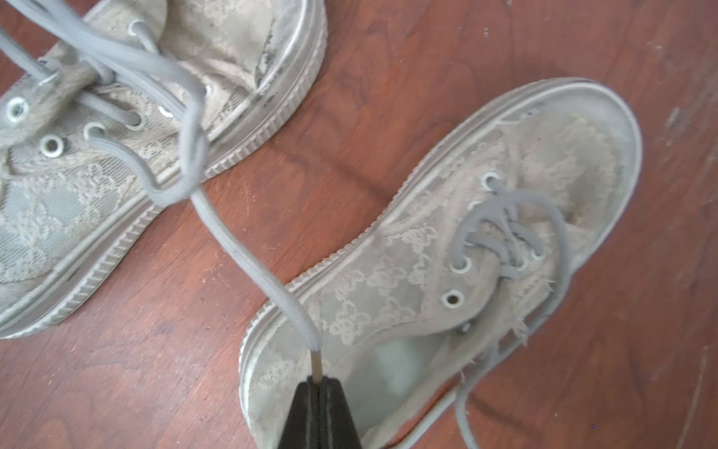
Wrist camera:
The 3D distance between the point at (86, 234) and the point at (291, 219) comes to 0.100 metres.
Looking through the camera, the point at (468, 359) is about 0.130 metres away.
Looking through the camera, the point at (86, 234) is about 0.122 metres away.
